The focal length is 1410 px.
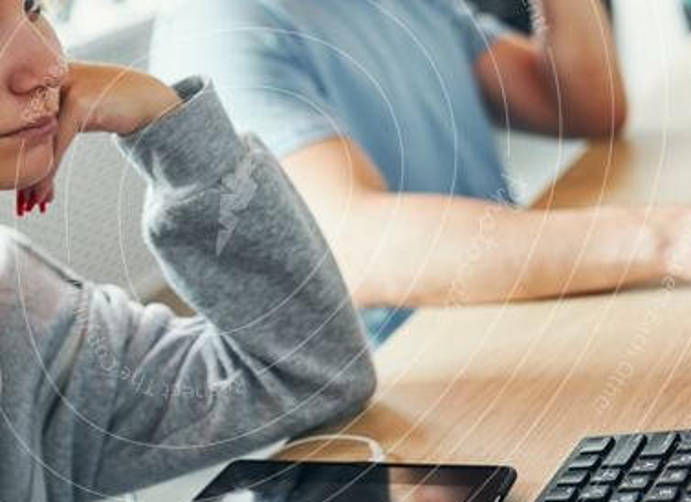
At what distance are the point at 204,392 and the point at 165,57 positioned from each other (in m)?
0.17

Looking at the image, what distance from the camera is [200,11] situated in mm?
699

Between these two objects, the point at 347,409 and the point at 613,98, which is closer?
the point at 347,409

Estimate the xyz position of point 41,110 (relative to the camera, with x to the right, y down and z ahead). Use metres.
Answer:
(-0.13, -0.06, 0.61)

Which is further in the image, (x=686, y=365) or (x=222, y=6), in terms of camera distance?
(x=222, y=6)

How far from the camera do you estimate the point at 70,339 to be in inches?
26.5

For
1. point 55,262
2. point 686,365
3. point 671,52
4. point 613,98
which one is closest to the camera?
point 686,365

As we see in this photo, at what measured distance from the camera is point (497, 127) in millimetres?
884

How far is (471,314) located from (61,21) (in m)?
0.24

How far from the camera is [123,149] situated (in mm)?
645

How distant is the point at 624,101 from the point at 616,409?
364mm

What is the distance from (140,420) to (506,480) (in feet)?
0.72

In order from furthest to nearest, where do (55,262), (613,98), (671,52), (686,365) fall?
(671,52)
(613,98)
(55,262)
(686,365)

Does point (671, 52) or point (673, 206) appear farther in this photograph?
point (671, 52)

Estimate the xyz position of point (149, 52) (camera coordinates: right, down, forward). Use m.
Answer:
(-0.10, -0.10, 0.70)

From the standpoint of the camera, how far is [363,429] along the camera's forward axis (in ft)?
2.05

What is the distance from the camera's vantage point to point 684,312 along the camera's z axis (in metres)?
0.63

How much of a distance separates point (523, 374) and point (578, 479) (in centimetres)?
13

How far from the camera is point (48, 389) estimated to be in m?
0.67

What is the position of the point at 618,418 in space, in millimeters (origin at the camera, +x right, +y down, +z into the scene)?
(104, 64, 552)

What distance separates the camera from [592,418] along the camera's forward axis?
561 millimetres

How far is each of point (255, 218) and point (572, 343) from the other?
153mm

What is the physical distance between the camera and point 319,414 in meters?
0.64
